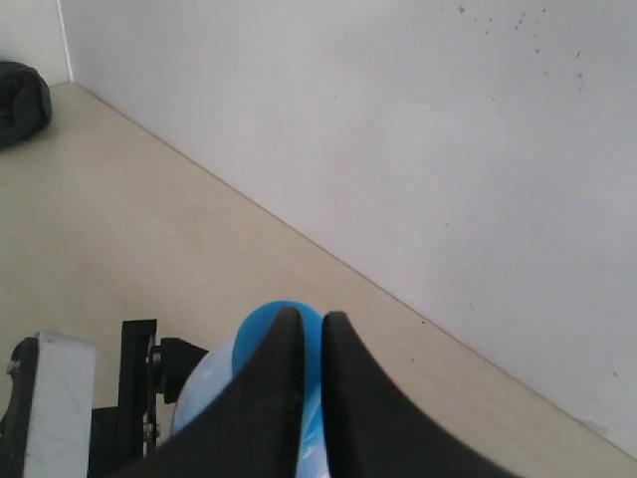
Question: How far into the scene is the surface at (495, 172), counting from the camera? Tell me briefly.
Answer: About 38.2 centimetres from the camera.

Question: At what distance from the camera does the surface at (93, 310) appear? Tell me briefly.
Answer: 41.0 centimetres, roughly.

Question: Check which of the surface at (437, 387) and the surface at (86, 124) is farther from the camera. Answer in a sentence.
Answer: The surface at (86, 124) is the farther one.

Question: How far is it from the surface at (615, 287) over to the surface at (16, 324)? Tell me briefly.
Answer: Roughly 45.8 centimetres.

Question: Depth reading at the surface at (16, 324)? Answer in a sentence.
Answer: It's 39.2 centimetres away.

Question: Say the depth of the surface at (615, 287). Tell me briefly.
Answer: Estimated at 36.3 centimetres.

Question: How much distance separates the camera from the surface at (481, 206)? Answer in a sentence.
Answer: It's 40.6 centimetres away.

